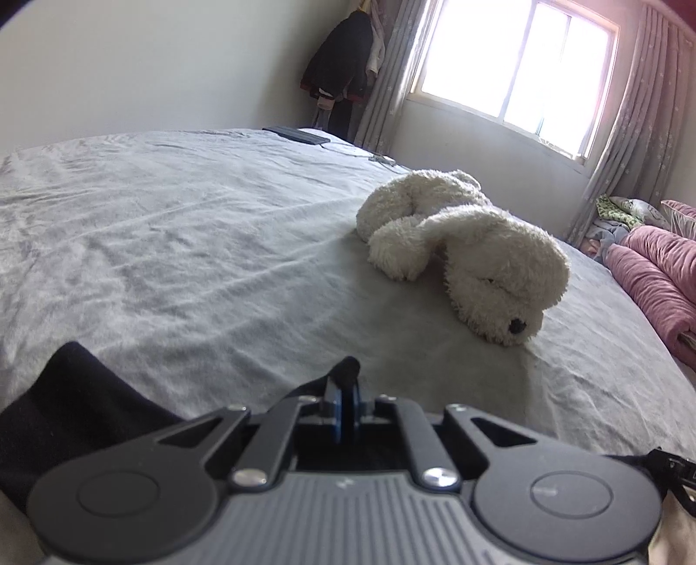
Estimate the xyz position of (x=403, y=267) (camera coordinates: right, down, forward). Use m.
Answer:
(0.056, -0.037, 0.305)

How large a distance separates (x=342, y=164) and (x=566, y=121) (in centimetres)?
206.8

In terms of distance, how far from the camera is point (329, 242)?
1.119ft

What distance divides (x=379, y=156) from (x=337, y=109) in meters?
1.197

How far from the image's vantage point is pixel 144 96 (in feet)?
3.495

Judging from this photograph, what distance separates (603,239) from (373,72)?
181.6cm

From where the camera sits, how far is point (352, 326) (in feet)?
0.765

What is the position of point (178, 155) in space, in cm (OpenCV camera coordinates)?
(-33.6, -30.6, 54.4)

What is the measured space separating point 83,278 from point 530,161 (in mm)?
2409

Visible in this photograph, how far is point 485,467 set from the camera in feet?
0.205

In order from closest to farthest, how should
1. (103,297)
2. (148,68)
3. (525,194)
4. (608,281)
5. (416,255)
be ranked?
(103,297) → (416,255) → (608,281) → (148,68) → (525,194)

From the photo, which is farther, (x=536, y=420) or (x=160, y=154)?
(x=160, y=154)

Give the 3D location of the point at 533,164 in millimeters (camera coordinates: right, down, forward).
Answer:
(1298, -985, 1813)

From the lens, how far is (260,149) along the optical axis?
0.788 m

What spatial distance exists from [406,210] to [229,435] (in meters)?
0.359

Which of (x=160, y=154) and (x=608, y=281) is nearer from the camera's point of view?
(x=160, y=154)

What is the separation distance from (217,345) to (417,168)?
2.353 m

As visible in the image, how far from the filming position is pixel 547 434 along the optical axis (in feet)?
0.624

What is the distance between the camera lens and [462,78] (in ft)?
6.178

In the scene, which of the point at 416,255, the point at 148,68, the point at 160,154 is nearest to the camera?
the point at 416,255

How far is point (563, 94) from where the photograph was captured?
5.218 ft

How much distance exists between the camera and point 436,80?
197.2cm
